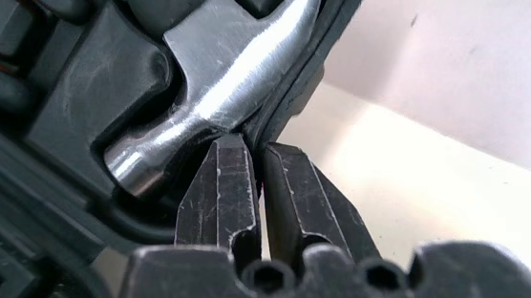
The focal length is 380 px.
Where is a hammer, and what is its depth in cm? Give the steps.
Pixel: (231, 83)
Opposite edges: (192, 12), (268, 97)
Size in pixels = √((268 − 192)² + (97 − 12)²) = 114 px
Actual size ≈ 2.9 cm
Distance from the camera = focal length × actual size / size in pixels = 380 × 2.9 / 114 = 9.7 cm
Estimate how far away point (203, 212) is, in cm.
6.7
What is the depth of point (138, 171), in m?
0.101
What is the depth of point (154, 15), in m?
0.095
